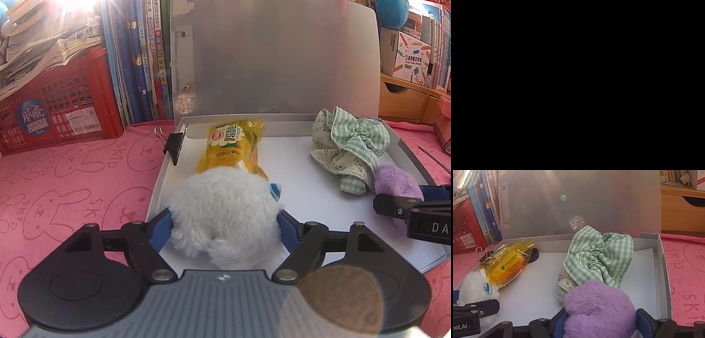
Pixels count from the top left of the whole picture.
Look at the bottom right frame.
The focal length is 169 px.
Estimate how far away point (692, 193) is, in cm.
24.6
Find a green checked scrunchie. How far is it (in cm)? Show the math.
Pixel: (600, 259)
Opposite edges: (565, 258), (622, 278)
Apparent size = sqrt((622 - 565)^2 + (278 - 258)^2) = 60 px
Real size ≈ 7.3 cm
Distance = focal length * real size / apparent size = 169 * 7.3 / 60 = 20.6 cm
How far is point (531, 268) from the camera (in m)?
0.263
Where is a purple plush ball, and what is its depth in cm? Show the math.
Pixel: (597, 308)
Opposite edges: (567, 318), (636, 319)
Apparent size = sqrt((636 - 567)^2 + (319 - 318)^2) = 69 px
Real size ≈ 5.3 cm
Distance = focal length * real size / apparent size = 169 * 5.3 / 69 = 13.0 cm
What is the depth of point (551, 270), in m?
0.250
